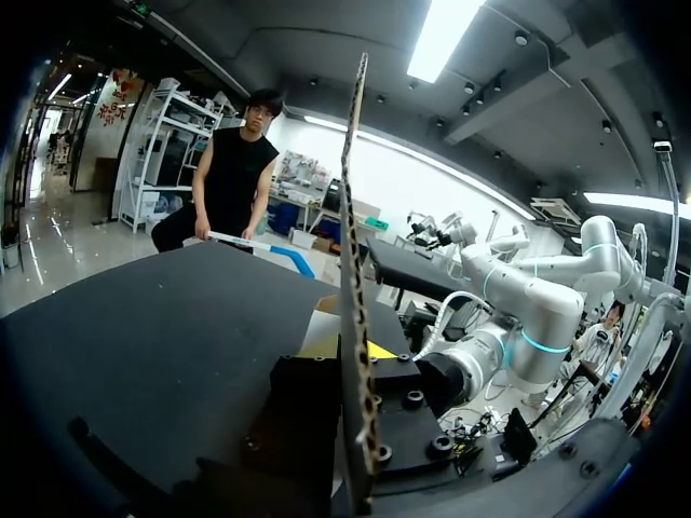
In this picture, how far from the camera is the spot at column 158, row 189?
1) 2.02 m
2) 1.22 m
1)

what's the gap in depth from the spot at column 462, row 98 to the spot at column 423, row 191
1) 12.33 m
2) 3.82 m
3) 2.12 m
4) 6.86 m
3)

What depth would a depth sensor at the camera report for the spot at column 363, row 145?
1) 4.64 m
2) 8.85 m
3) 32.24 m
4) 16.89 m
1)

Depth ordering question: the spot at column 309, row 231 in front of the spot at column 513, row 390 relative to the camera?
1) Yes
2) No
2)

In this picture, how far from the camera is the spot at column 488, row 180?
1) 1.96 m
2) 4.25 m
2)

